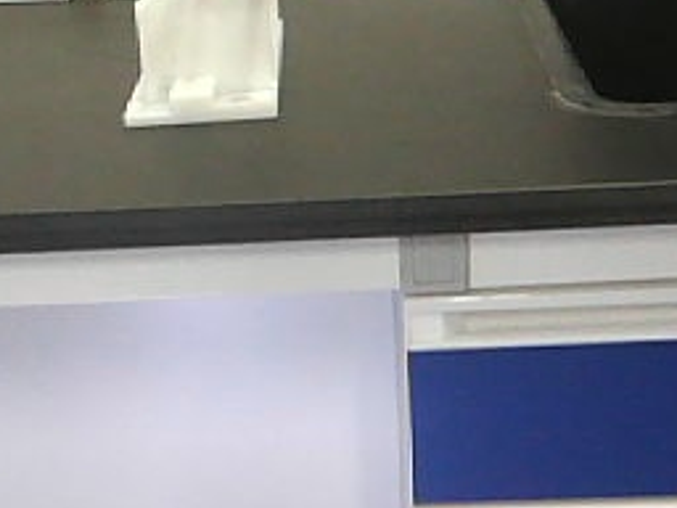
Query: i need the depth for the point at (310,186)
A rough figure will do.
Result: The point at (310,186) sits about 0.74 m away.
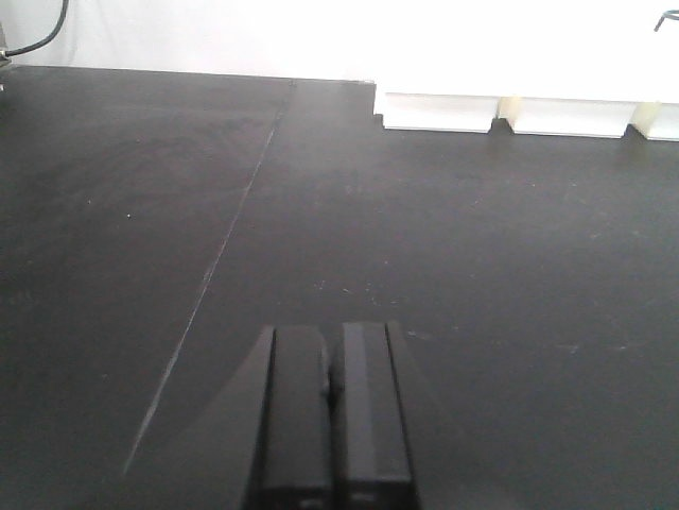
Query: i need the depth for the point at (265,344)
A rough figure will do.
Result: The point at (265,344) sits about 0.10 m away.
